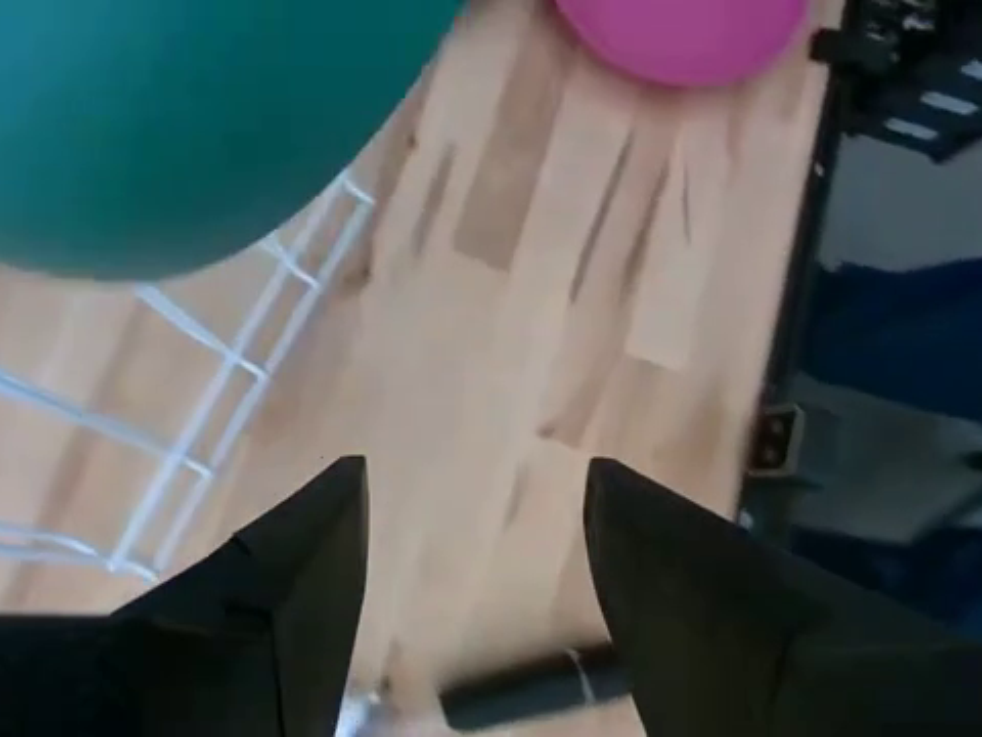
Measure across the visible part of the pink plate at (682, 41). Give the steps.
Physical size: about 14.8 cm
Edge pixels: (586, 42), (788, 42)
Size in the image = 788 - 586 = 202 px
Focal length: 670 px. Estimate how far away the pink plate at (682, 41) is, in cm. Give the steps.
Depth = focal length * physical size / size in the image = 670 * 14.8 / 202 = 49.1 cm
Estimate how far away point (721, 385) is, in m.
0.447
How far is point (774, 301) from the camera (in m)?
0.461
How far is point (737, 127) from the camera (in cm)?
48.7
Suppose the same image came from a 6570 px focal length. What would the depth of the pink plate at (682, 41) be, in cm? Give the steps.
Depth = focal length * physical size / size in the image = 6570 * 14.8 / 202 = 481.4 cm
